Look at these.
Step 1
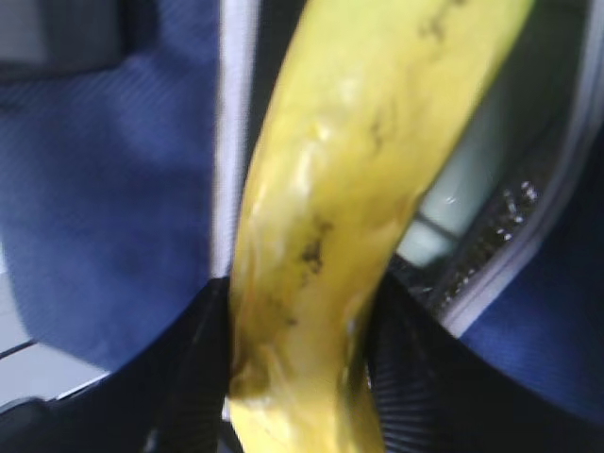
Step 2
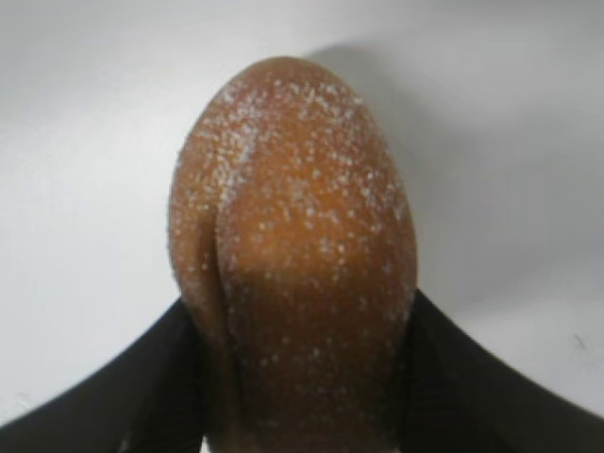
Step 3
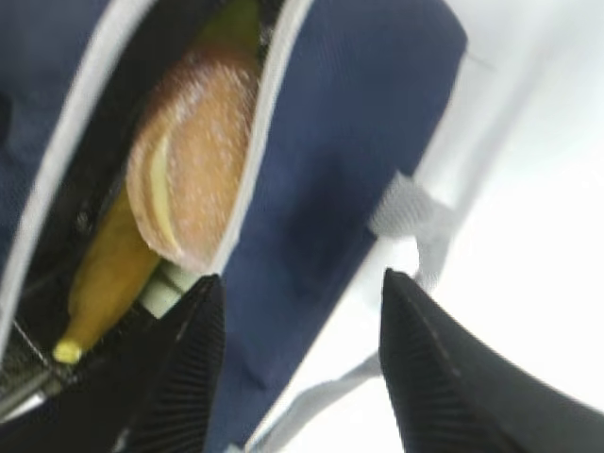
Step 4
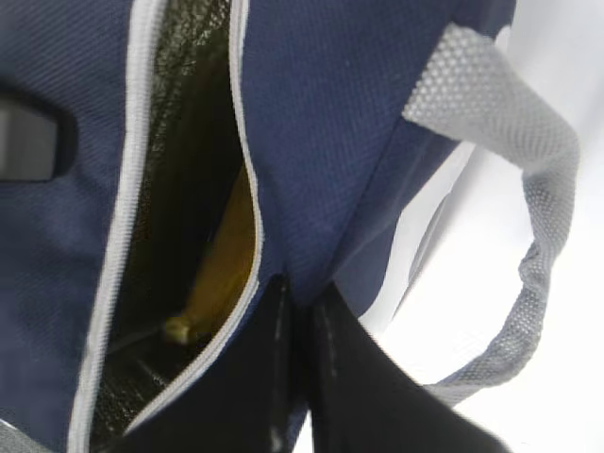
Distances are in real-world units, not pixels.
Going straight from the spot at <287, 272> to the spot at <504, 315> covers 24.2 cm.
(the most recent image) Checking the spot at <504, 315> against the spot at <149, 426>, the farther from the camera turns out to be the spot at <504, 315>.
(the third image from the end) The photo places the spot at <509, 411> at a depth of 6.4 cm.
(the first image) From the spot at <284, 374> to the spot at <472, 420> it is 4.3 cm.
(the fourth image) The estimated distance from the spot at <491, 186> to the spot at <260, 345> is 26.5 cm.
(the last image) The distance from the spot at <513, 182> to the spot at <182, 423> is 29.2 cm.
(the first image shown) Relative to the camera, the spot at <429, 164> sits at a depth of 8.0 cm.
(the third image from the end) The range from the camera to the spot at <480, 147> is 15.6 cm.
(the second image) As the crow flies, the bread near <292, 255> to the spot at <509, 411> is 3.9 cm.
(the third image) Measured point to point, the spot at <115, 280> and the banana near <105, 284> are 0.5 cm apart.
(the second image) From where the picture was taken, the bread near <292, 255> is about 8.0 cm away.
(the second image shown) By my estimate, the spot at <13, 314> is 19.0 cm from the camera.
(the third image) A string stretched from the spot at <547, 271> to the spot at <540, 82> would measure 11.5 cm.
